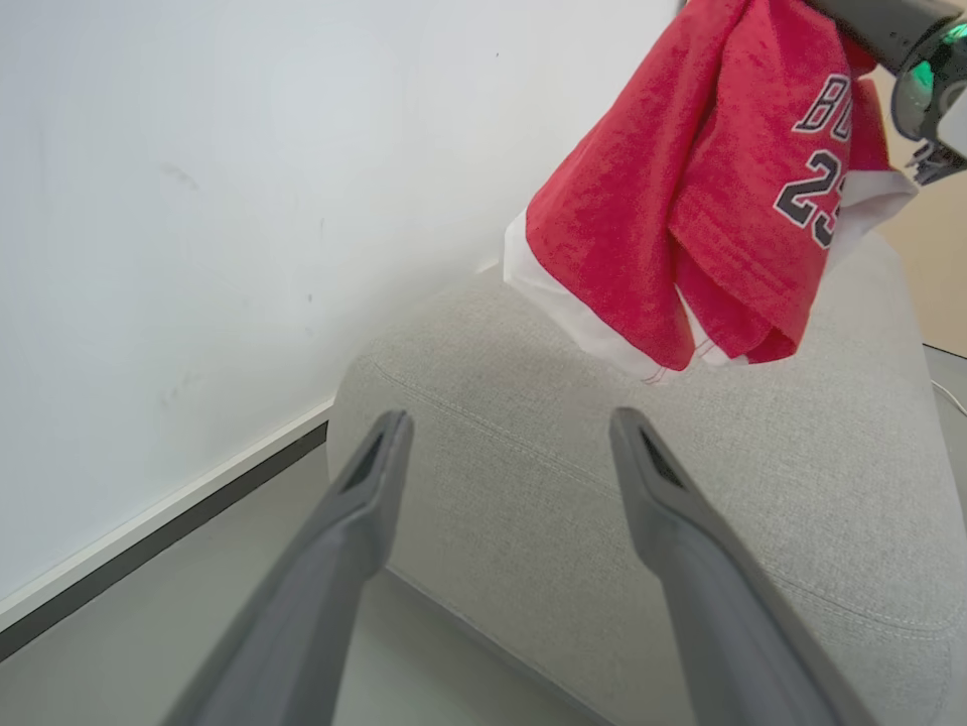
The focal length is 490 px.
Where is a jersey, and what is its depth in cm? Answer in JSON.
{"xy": [700, 192], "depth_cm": 22.3}
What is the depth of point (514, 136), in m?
0.913
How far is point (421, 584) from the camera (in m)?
0.486
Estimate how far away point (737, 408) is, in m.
0.426
